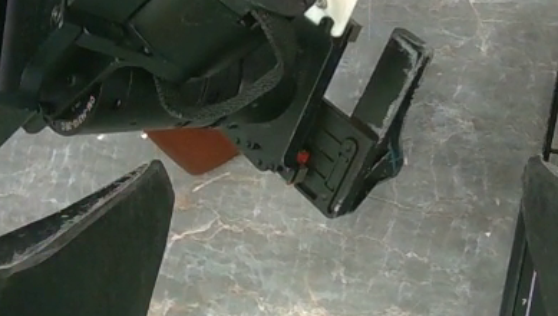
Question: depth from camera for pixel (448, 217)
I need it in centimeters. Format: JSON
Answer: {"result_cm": 43}

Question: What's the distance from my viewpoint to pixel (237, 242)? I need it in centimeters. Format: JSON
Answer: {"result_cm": 48}

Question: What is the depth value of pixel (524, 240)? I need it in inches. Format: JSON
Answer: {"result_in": 15}

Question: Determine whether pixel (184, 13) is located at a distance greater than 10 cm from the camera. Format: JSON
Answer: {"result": true}

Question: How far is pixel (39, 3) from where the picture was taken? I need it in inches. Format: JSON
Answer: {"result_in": 8}

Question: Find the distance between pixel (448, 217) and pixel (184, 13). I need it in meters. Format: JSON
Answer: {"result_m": 0.29}

